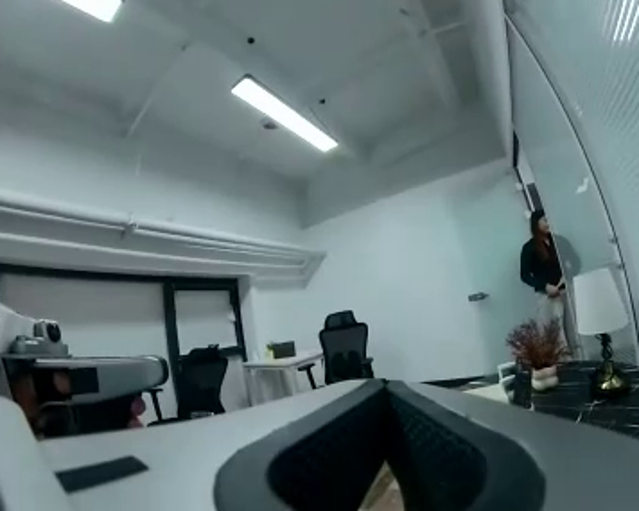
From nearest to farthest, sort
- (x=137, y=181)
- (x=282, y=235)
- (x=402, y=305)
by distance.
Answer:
(x=137, y=181) < (x=402, y=305) < (x=282, y=235)

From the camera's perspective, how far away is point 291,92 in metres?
2.590

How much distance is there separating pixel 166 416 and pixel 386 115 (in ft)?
14.240

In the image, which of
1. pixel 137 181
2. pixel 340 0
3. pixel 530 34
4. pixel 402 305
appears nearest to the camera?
pixel 530 34

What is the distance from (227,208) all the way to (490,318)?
11.201 feet

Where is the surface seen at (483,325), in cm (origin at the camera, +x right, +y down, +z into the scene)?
(175.9, 79.2, 255.9)

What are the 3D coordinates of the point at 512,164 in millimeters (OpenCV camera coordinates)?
(2083, -1036, 2410)

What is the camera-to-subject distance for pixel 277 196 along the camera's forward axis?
4.185 meters

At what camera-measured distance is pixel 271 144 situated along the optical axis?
355.7 cm

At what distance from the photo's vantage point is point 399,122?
3376 mm

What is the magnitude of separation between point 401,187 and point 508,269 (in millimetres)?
1719

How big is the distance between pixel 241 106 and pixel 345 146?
53.22 inches

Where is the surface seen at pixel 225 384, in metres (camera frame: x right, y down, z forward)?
(-1.179, 1.534, 3.159)

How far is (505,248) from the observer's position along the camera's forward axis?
2.473 m

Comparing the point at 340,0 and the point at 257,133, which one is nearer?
the point at 340,0

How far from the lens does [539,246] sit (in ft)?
6.129

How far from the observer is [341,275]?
12.601 ft

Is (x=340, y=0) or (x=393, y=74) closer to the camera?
(x=340, y=0)

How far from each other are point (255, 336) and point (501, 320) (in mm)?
2874

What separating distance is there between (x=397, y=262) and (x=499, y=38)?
2.619 m

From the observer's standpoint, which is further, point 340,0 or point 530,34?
point 340,0

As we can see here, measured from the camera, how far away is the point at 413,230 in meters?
3.212

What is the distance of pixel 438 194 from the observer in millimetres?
3042
